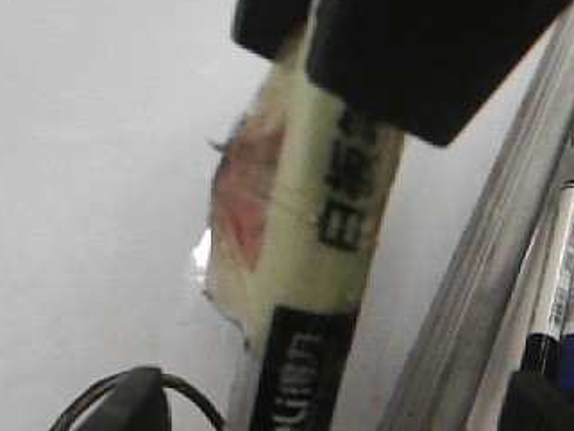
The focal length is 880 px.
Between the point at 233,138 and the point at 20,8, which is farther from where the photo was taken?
the point at 20,8

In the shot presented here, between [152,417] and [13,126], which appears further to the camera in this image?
[13,126]

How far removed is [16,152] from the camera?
0.21 m

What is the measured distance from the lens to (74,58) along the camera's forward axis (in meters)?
0.22

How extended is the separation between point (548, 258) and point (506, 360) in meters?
0.07

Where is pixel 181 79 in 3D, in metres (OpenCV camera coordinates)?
(-0.028, -0.037, 0.237)

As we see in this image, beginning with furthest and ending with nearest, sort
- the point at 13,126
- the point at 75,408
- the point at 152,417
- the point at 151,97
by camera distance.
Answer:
1. the point at 151,97
2. the point at 13,126
3. the point at 75,408
4. the point at 152,417

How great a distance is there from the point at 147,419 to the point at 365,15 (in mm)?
52

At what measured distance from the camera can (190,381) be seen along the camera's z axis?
0.20m

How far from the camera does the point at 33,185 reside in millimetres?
205

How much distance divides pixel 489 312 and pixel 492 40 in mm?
156

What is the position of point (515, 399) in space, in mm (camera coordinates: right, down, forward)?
(27, 22, 103)

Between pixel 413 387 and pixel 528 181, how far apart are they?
3.47 inches

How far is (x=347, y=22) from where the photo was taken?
3.90 inches

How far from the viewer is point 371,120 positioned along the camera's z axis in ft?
0.36

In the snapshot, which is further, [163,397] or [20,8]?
[20,8]

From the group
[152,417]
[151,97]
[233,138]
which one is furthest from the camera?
[151,97]

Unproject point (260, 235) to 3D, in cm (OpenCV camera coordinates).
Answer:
(-0.4, 0.3, 11.9)

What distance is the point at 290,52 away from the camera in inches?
4.70

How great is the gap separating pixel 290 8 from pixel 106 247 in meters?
0.10

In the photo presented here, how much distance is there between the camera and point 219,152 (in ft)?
0.76

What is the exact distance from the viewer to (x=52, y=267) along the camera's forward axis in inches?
7.83
